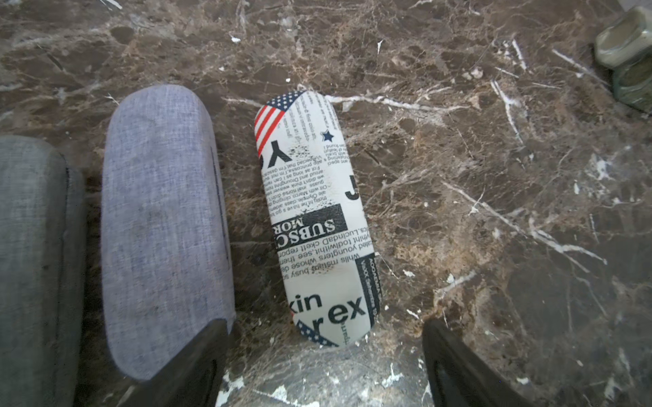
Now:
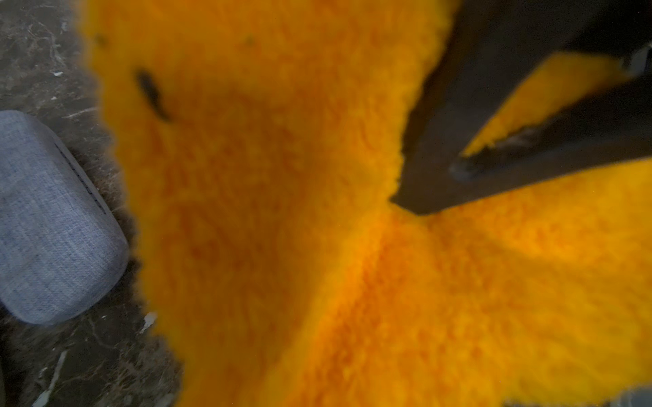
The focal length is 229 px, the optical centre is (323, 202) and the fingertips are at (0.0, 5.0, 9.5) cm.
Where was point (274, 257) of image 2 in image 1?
out of view
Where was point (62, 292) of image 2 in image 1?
[162, 362]
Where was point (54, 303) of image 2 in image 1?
[150, 369]
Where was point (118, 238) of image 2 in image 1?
[231, 315]
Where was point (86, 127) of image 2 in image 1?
[238, 122]
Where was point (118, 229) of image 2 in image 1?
[233, 306]
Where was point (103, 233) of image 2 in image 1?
[223, 311]
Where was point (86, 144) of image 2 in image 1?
[231, 145]
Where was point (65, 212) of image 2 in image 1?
[199, 268]
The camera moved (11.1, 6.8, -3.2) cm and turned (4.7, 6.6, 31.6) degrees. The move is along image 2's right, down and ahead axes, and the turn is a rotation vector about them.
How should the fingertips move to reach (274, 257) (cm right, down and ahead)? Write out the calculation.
Match in image 1: out of view, so can't triangulate
Depth ≈ 2.9 cm
Right of the camera = (x − centre x) × depth / focal length = (274 − 323) × 2.9 / 229 = -0.6 cm
Down from the camera = (y − centre y) × depth / focal length = (257 − 202) × 2.9 / 229 = 0.7 cm
From the fingertips = (right, down, depth) − fingertips = (-0.6, 0.7, 2.9) − (0.0, 5.0, 9.5) = (-0.6, -4.3, -6.6) cm
Is that point where the fingertips would close? no
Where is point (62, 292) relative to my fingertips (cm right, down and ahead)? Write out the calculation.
Match in image 1: (162, 362)
Lens distortion: small
Without the rotation = (162, 362) rotated by (-4.7, -6.6, -31.6) degrees = (240, 484)
Parallax in y = 484 − 292 = 192 px
Pixels from centre = 484 − 202 = 282 px
Depth = (focal length × move down − pixels from centre × move ahead) / parallax = (229 × 6.8 − 282 × (-3.2)) / 192 = (1557.2 − (-902.4)) / 192 = 2459.6 / 192 = 12.8 cm
Right of the camera ≈ -14.7 cm
Down from the camera ≈ 4.7 cm
From the fingertips = (right, down, depth) − fingertips = (-14.7, 4.7, 12.8) − (0.0, 5.0, 9.5) = (-14.7, -0.3, 3.3) cm
Is that point where the fingertips would close? no
